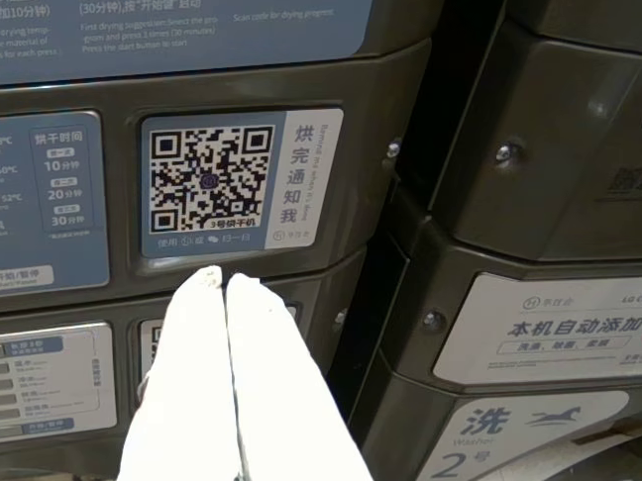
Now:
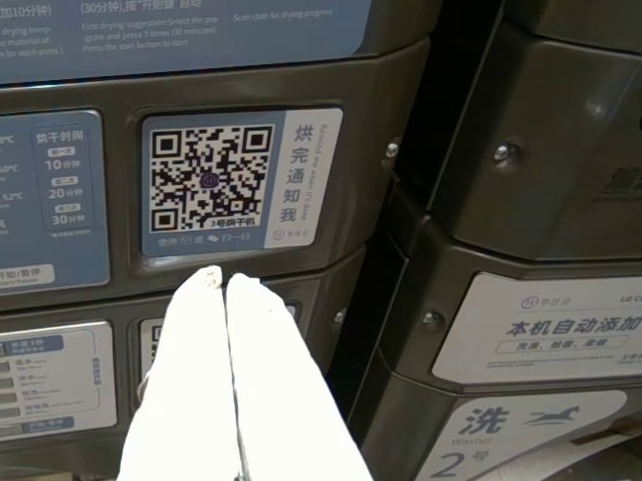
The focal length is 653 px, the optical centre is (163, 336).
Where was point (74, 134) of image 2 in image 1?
[73, 134]
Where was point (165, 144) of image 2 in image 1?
[165, 145]
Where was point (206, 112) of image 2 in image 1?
[206, 112]
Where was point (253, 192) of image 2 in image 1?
[253, 193]
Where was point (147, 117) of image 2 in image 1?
[146, 118]
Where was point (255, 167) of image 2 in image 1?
[255, 168]
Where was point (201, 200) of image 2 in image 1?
[201, 201]
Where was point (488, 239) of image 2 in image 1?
[490, 239]
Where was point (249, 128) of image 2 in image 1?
[249, 128]
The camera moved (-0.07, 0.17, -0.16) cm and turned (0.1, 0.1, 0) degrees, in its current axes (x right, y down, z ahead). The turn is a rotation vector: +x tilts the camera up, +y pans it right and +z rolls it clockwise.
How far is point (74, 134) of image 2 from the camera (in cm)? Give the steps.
Same point in image 1: (73, 134)
Lens distortion: small
With the camera's turn undone = (73, 134) rotated by (-0.1, -0.1, 0) degrees = (72, 135)
Disparity in x = 72 - 74 = -2 px, too small to triangulate
Estimated depth ≈ 29.8 cm
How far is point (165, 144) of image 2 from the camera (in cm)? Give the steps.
Same point in image 1: (165, 145)
Lens distortion: small
With the camera's turn undone = (165, 145) rotated by (-0.1, -0.1, 0) degrees = (164, 146)
Disparity in y = 146 - 144 = 2 px, too small to triangulate
Estimated depth ≈ 31.8 cm
